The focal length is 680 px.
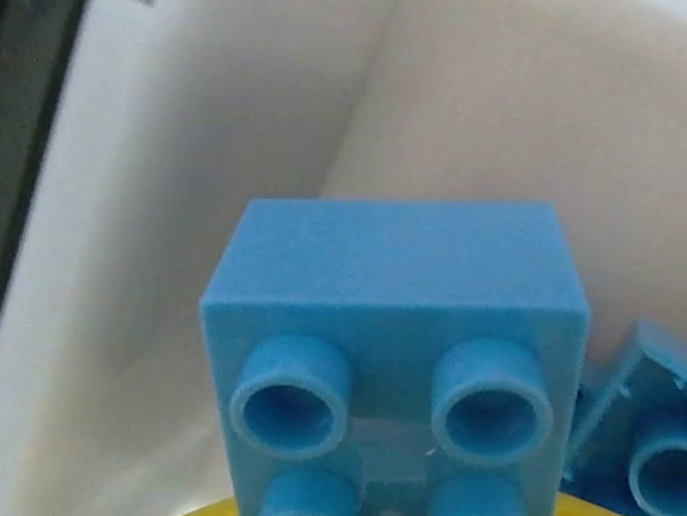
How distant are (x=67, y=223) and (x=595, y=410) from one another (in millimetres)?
76

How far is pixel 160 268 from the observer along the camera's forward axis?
95mm

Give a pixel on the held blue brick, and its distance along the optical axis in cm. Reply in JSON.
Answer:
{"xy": [400, 309], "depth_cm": 5.7}

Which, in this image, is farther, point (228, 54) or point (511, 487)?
point (228, 54)

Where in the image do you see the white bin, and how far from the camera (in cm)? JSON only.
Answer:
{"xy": [614, 88], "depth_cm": 12.8}

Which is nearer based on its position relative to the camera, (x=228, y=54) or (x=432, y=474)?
(x=432, y=474)

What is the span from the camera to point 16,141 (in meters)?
0.078

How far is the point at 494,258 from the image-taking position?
0.062 m

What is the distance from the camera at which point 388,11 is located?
138 millimetres

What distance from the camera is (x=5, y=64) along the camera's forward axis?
77 millimetres

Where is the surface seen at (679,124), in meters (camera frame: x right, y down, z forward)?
(0.064, -0.026, 0.125)

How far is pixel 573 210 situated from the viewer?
0.444 ft

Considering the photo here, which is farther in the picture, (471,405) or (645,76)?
(645,76)

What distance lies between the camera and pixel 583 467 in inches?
4.07

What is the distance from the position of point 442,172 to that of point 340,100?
2.6 centimetres

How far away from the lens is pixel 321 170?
0.145 meters

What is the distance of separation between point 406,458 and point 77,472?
6.0 centimetres

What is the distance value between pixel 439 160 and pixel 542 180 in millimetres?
22

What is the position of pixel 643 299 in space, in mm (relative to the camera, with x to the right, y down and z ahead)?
(61, 8, 134)
